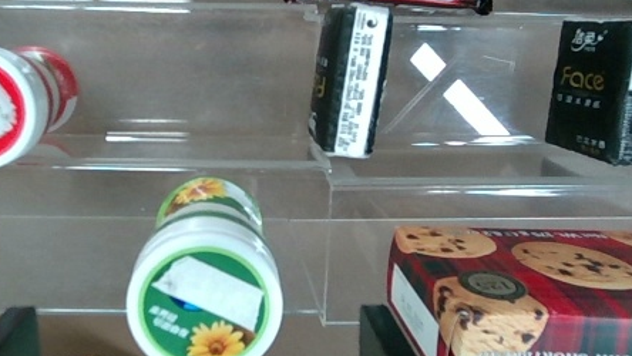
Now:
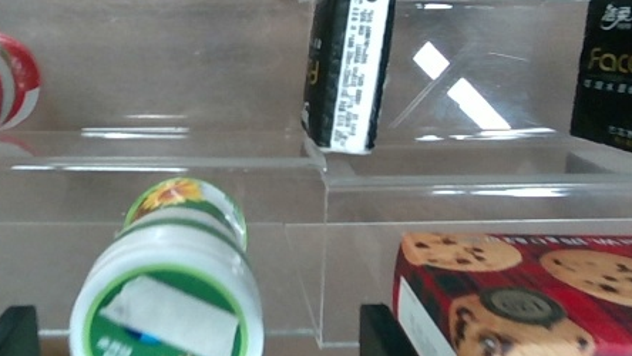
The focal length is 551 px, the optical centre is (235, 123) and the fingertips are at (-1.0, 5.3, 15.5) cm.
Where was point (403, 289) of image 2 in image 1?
[396, 274]
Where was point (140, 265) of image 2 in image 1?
[185, 247]
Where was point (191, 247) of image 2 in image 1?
[224, 233]
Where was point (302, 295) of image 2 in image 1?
[307, 281]
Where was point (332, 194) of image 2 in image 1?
[335, 192]
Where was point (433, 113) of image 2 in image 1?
[424, 120]
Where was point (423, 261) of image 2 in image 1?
[413, 249]
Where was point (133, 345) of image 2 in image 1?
[178, 312]
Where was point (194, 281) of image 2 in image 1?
[228, 260]
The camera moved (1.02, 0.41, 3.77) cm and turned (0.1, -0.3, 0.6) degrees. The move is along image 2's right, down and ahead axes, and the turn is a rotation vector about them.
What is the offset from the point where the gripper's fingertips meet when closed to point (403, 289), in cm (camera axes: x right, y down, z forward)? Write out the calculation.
Match in image 1: (396, 274)
Lens distortion: small
Corrected for the turn = (396, 274) rotated by (-0.1, 0.3, -0.6) degrees = (401, 274)
Shift in y = 274 - 289 = -15 px
Pixels from centre = 274 - 123 = 151 px
Depth = (focal length × move down - pixels from centre × move ahead) / shift = (551 × 0.41 - 151 × 3.77) / (-15) = (225.91 - 569.27) / (-15) = -343.36 / (-15) = 22.9 cm
Right of the camera = (x - centre x) × depth / focal length = (403 - 235) × 22.9 / 551 = 7.0 cm
Down from the camera = (y - centre y) × depth / focal length = (289 - 123) × 22.9 / 551 = 6.9 cm
From the fingertips = (right, down, depth) - fingertips = (7.0, 6.9, 22.9) - (-1.0, 5.3, 15.5) = (8.0, 1.6, 7.4) cm
Between the fingers? no
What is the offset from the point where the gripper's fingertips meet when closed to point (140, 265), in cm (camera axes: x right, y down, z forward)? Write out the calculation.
Match in image 1: (185, 247)
Lens distortion: small
Corrected for the turn = (185, 247) rotated by (-0.1, 0.3, -0.6) degrees = (189, 248)
Shift in x = 189 - 140 = 49 px
Pixels from centre = 189 - 235 = -46 px
Depth = (focal length × move right - pixels from centre × move ahead) / shift = (551 × 1.02 - (-46) × 3.77) / 49 = (562.02 - (-173.42)) / 49 = 735.44 / 49 = 15.0 cm
Right of the camera = (x - centre x) × depth / focal length = (140 - 235) × 15.0 / 551 = -2.6 cm
Down from the camera = (y - centre y) × depth / focal length = (265 - 123) × 15.0 / 551 = 3.9 cm
From the fingertips = (right, down, depth) - fingertips = (-2.6, 3.9, 15.0) - (-1.0, 5.3, 15.5) = (-1.6, -1.4, -0.5) cm
Between the fingers? maybe
